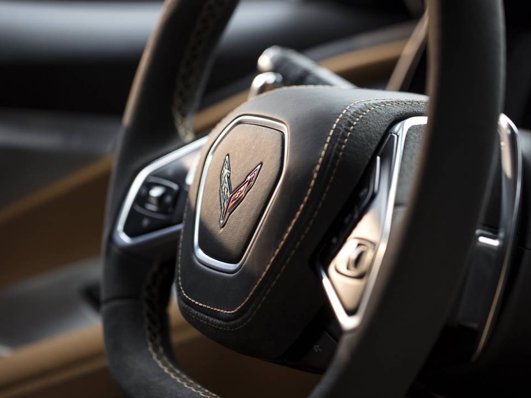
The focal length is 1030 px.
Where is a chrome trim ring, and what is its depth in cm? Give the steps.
Position in the image: (201, 191)
Edges: (211, 267), (261, 118)
Size in pixels = sqrt((261 - 211)^2 + (267 - 118)^2) = 157 px
Actual size ≈ 9.2 cm
Distance from the camera = focal length * actual size / size in pixels = 1030 * 9.2 / 157 = 60.4 cm
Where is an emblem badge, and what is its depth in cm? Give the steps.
Position in the image: (234, 194)
Edges: (220, 226), (260, 163)
Size in pixels = sqrt((260 - 220)^2 + (226 - 163)^2) = 75 px
Actual size ≈ 4.3 cm
Distance from the camera = focal length * actual size / size in pixels = 1030 * 4.3 / 75 = 59.1 cm
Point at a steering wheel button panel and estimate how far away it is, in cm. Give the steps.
Position in the image: (367, 231)
Edges: (342, 326), (405, 120)
Size in pixels = sqrt((405 - 342)^2 + (326 - 120)^2) = 215 px
Actual size ≈ 10.4 cm
Distance from the camera = focal length * actual size / size in pixels = 1030 * 10.4 / 215 = 49.8 cm
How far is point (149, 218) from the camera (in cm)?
69.3
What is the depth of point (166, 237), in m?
0.686
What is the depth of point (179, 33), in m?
0.689
